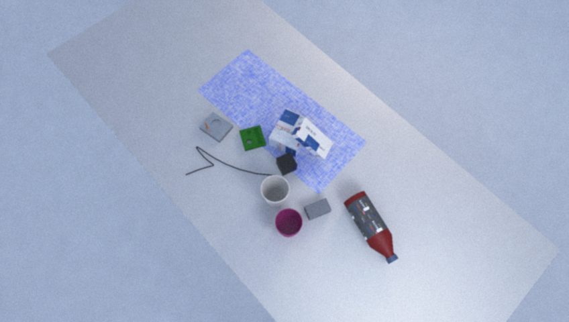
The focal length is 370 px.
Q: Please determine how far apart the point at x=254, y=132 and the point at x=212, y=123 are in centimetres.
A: 13.2 centimetres.
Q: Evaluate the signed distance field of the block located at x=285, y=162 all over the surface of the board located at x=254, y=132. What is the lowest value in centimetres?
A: 6.5 centimetres.
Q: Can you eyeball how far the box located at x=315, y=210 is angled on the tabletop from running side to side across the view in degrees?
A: 22 degrees.
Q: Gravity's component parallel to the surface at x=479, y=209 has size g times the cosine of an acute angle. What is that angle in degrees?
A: 90 degrees.
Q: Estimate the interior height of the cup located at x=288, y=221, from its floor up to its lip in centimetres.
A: 5.4 centimetres.
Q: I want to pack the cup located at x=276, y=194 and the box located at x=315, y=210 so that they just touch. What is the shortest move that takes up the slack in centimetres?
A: 5.4 centimetres.
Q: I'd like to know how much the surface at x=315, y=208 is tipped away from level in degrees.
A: 0 degrees.
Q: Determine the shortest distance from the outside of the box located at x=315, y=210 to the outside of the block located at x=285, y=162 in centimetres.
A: 11.3 centimetres.
